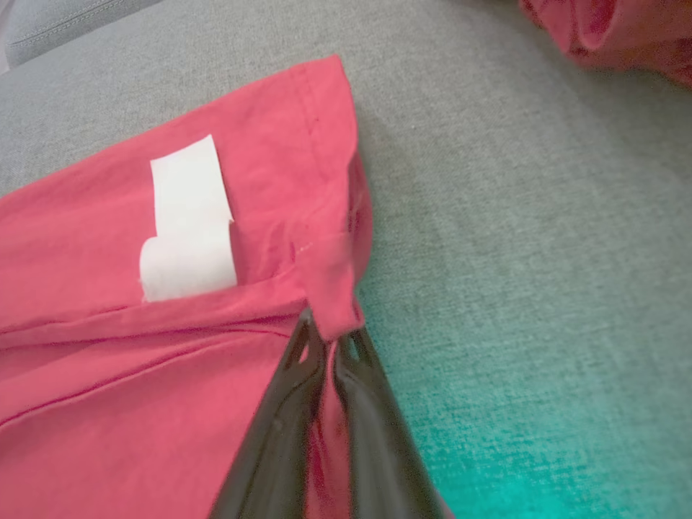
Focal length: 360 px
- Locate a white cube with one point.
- I don't see any white cube in this image.
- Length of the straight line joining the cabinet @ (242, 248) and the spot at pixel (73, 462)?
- I can't find the cabinet in this picture.
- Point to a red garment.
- (42, 238)
